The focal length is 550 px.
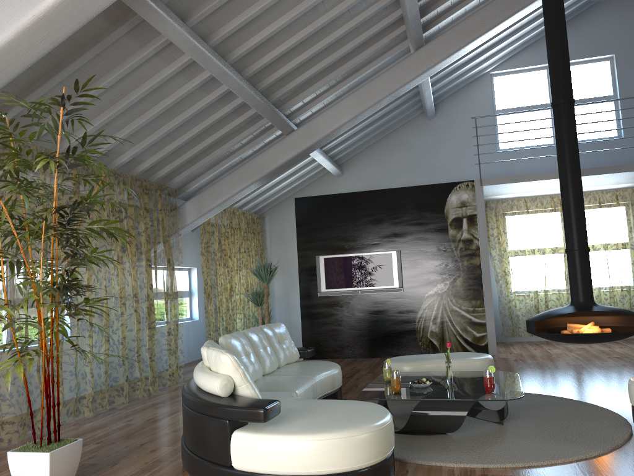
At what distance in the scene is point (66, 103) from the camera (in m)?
4.91

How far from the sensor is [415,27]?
253 inches

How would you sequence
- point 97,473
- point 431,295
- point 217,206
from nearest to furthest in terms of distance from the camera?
point 97,473 < point 217,206 < point 431,295

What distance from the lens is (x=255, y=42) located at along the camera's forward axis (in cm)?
544

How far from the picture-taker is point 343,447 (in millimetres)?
2873

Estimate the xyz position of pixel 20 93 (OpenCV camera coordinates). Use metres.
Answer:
(-2.43, -1.19, 4.51)

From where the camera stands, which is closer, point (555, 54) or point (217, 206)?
point (555, 54)

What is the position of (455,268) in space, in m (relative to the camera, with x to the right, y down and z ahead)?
(2.09, 0.45, 8.24)

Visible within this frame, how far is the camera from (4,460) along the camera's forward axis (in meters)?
4.03

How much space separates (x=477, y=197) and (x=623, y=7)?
15.1 ft

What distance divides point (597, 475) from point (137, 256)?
363 inches

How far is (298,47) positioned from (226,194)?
2.35m

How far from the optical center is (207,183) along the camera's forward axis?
8220 millimetres

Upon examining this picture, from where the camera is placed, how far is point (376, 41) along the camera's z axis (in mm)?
6851

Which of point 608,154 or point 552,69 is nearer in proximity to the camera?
point 552,69

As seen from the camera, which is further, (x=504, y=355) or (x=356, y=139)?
(x=356, y=139)

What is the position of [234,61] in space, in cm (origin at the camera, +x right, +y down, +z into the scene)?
(-83, -178, 555)

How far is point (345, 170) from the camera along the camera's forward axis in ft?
34.5

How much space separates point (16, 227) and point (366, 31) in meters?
4.51

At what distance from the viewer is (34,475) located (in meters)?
3.24

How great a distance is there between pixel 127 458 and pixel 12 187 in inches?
82.9

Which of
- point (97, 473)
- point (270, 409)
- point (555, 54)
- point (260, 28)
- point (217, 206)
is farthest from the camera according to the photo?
point (217, 206)

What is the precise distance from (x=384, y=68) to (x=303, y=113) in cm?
133
